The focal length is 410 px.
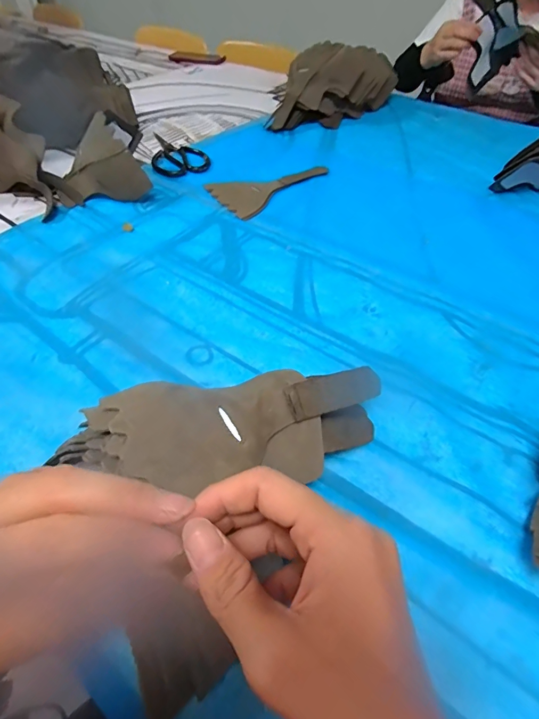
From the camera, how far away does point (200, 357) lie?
41.4 cm

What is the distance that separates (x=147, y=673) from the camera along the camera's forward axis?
0.628 ft

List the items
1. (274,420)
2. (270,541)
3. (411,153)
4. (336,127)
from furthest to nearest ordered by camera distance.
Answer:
(336,127) > (411,153) > (274,420) > (270,541)

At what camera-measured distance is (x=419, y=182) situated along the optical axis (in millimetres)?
671

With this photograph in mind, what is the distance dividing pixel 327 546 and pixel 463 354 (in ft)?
1.101

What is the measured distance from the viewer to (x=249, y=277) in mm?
501

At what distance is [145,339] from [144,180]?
0.297 m

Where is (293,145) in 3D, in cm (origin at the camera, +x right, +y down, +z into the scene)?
(4.5, -41.0, 77.6)

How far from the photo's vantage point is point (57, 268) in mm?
502

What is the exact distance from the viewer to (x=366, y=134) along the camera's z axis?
2.673 ft

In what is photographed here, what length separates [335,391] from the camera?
0.971 feet

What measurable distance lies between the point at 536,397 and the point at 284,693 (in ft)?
1.216

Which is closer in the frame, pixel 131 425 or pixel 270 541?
pixel 270 541

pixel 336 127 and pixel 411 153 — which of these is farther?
pixel 336 127

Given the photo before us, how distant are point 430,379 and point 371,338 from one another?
2.91 inches

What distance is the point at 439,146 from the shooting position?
77.4 centimetres

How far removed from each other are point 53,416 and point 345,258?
383 mm

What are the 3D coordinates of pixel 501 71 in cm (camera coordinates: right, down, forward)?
(53.1, -65.8, 92.9)

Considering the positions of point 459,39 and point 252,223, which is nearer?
point 252,223

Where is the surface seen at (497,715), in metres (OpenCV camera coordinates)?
(0.134, 0.210, 0.239)

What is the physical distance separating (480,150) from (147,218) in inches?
24.37

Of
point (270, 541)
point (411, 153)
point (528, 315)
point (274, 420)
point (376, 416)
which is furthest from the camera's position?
point (411, 153)

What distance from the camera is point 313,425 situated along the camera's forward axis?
0.937 feet
